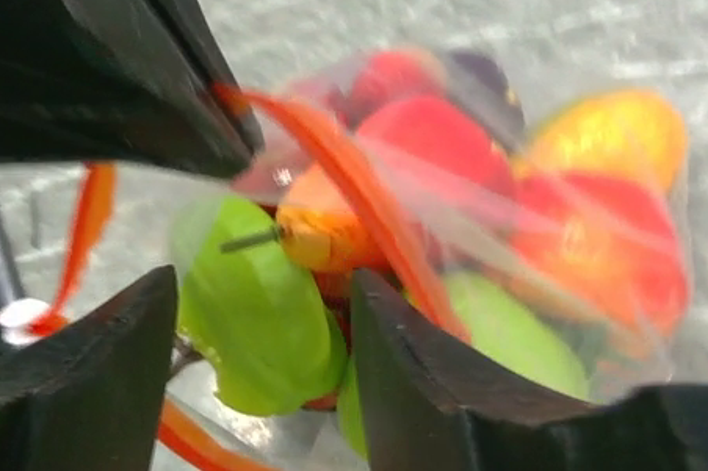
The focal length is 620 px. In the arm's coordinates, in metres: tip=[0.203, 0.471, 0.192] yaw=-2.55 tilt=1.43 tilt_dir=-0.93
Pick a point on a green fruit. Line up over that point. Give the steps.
Green fruit: at (251, 313)
Where the gripper would land: (326, 355)
Error right in the picture: about -0.020 m
Error up in the picture: about 0.011 m
Picture right, in the arm's axes = (cos(yaw), sin(yaw)) = (cos(-2.55), sin(-2.55)) = (-0.830, -0.558)
Picture up, in the arm's axes = (-sin(yaw), cos(yaw)) = (0.558, -0.830)
Move = error right * picture right + error up * picture up = -0.020 * (-0.830, -0.558) + 0.011 * (0.558, -0.830) = (0.023, 0.002) m
New position = tip + move = (0.203, 0.471) + (0.023, 0.002) = (0.226, 0.473) m
Distance to move = sqrt(0.023^2 + 0.002^2) = 0.023 m
Lined up already (within 0.02 m)? 0.023 >= 0.02, so no
